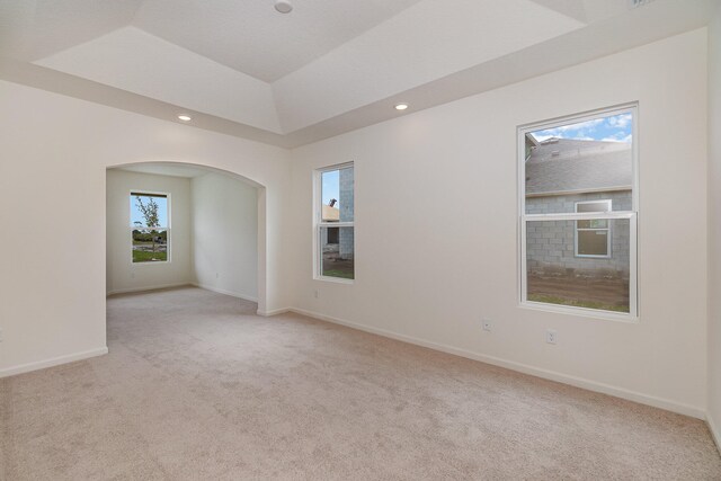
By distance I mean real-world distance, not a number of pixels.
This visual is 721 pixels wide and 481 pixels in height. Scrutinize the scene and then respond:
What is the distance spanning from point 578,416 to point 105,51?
4.80m

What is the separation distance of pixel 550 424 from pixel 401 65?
3.15 meters

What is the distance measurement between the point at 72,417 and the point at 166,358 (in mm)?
1096

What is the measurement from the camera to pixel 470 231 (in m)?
3.40

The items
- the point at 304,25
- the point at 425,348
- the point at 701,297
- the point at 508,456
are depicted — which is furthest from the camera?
the point at 425,348

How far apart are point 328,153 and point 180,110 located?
1.93 meters

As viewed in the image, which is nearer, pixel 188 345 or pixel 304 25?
pixel 304 25

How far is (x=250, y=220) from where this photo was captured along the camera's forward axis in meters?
6.73

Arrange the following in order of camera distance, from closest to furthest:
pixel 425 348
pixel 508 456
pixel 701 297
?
pixel 508 456 → pixel 701 297 → pixel 425 348

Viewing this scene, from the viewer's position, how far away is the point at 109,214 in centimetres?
711

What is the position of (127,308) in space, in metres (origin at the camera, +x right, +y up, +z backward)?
(-4.07, -1.18, -5.79)

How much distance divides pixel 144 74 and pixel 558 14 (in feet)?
11.8

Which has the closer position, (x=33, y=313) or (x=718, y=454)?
(x=718, y=454)

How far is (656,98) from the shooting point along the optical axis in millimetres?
2463

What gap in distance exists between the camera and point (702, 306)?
2.30 m

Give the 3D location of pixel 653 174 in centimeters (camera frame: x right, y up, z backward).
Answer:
(219, 50, -247)

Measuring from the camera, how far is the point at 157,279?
789 centimetres

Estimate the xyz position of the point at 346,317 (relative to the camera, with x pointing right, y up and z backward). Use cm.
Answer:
(-20, -108, -466)

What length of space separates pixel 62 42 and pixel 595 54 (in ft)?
13.9

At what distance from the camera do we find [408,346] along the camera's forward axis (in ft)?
12.6

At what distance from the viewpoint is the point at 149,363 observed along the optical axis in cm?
330

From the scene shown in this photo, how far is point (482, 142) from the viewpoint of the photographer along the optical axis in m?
3.32

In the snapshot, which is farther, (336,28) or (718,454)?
(336,28)
